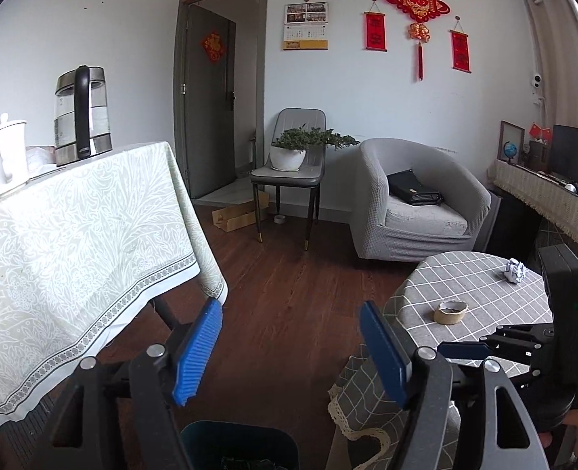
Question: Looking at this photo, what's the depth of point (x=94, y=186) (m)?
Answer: Roughly 0.294 meters.

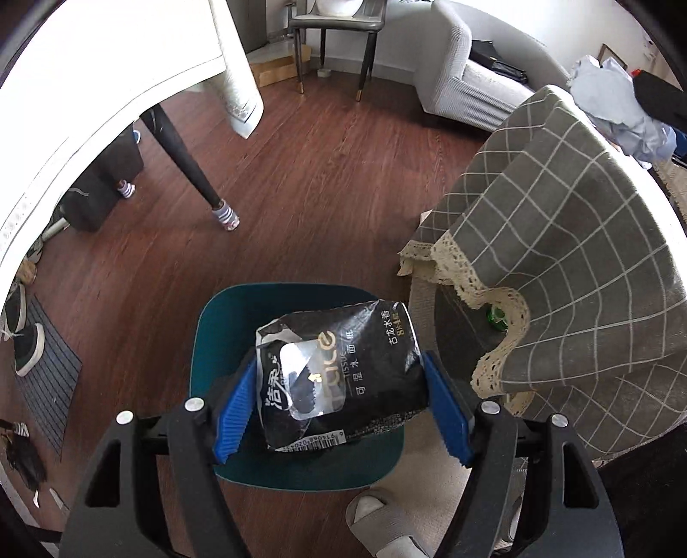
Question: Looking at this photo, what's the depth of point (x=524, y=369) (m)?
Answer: Roughly 0.182 meters.

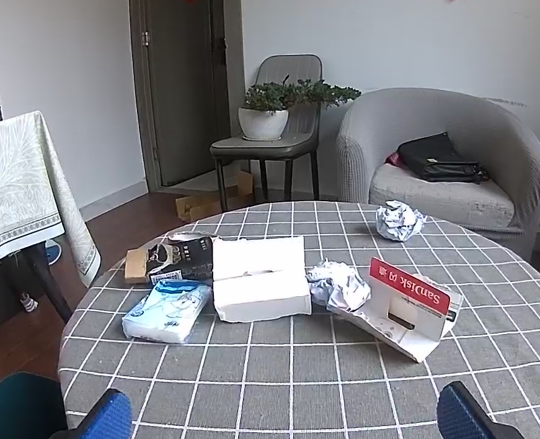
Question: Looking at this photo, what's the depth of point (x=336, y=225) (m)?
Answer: Roughly 0.488 meters.

